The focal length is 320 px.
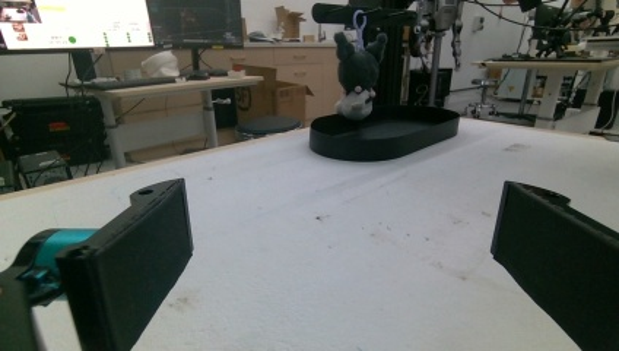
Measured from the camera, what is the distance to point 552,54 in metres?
1.770

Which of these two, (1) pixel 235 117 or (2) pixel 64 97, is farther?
(1) pixel 235 117

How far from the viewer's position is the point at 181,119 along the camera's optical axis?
191.2cm

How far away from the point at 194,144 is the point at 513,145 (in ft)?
7.866

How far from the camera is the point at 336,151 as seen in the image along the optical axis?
1.357ft

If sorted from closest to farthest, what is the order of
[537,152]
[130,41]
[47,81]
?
1. [537,152]
2. [130,41]
3. [47,81]

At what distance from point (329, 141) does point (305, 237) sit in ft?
0.636

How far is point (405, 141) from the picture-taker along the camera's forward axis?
41.7 centimetres

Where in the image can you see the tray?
(387, 139)

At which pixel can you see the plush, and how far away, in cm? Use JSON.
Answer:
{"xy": [358, 75], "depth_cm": 47.2}

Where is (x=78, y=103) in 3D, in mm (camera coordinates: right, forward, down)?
(-1495, 2026, -465)

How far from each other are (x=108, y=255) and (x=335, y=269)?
169mm

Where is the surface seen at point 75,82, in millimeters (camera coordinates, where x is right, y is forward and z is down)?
(-1097, 1468, -433)

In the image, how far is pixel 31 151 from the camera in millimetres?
2086

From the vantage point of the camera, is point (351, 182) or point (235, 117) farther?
point (235, 117)

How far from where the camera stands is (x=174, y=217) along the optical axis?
0.269 ft

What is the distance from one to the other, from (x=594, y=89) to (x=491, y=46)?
1853 mm

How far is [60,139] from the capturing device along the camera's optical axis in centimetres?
209.1

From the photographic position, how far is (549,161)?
40.0 cm
